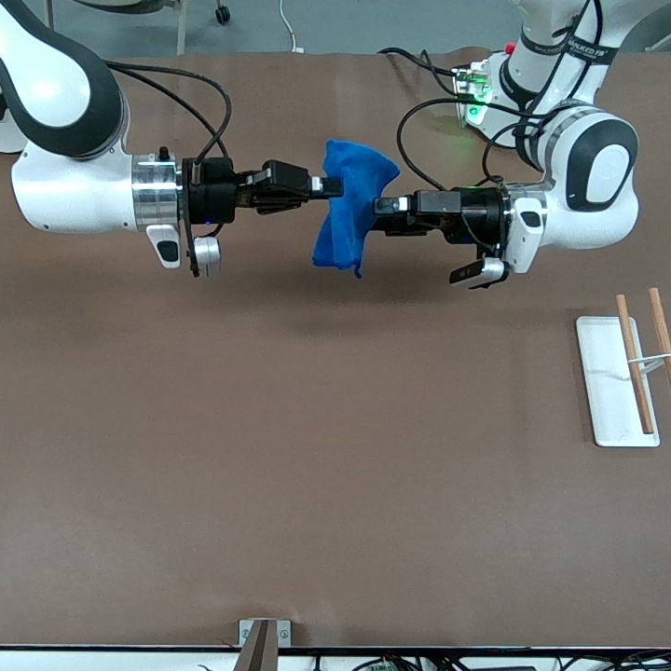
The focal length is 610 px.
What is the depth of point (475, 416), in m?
1.087
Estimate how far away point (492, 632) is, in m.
0.963
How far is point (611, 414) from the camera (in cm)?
107.8
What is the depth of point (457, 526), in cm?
102.1
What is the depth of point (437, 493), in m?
1.039
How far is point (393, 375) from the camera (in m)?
1.115
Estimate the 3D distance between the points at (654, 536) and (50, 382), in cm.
107.8
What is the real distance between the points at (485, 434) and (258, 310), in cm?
46.8
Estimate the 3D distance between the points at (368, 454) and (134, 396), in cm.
43.4
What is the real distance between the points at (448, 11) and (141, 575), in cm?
250.4
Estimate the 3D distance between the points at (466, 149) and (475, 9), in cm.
162.7
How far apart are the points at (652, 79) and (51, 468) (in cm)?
149.7
